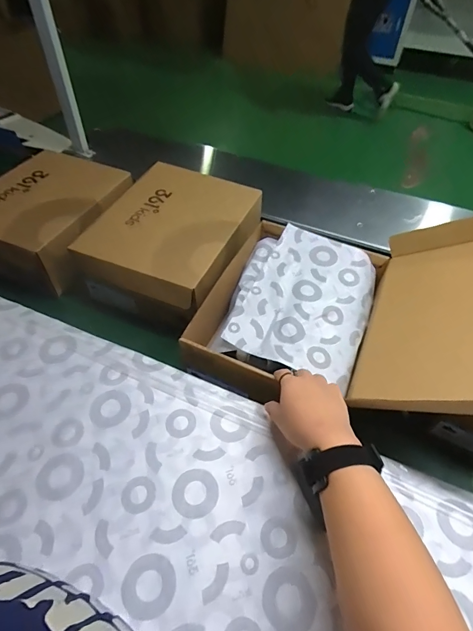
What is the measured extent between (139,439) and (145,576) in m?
0.13

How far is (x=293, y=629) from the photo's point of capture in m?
0.32

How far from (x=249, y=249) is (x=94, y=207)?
289mm

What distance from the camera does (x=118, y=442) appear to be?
0.41 m

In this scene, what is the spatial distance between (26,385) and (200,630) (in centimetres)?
31.2

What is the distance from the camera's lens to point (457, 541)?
1.208ft

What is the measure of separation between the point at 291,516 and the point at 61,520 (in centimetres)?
22.6

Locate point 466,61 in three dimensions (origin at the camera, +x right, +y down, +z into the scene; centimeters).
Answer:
(123.8, -137.0, 198.4)

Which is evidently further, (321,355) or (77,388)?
(321,355)

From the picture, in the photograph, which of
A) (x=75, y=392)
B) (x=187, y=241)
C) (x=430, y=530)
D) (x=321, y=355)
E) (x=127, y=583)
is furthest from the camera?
(x=187, y=241)

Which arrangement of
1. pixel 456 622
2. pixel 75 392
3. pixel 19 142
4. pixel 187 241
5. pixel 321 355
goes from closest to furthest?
pixel 456 622 < pixel 75 392 < pixel 321 355 < pixel 187 241 < pixel 19 142

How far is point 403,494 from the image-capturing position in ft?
1.30

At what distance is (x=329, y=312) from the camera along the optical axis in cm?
56.4

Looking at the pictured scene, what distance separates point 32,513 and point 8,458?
0.06m

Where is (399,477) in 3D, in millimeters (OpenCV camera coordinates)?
(181, 180, 407)

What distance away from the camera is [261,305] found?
561mm

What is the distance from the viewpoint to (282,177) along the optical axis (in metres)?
0.97

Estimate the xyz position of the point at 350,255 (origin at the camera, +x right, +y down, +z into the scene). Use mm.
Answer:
(192, -101, 618)

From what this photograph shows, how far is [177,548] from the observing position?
0.35m

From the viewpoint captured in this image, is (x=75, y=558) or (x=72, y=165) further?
(x=72, y=165)

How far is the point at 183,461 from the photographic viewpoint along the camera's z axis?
40.5cm

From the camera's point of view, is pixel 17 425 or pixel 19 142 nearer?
pixel 17 425

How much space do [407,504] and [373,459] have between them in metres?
0.11
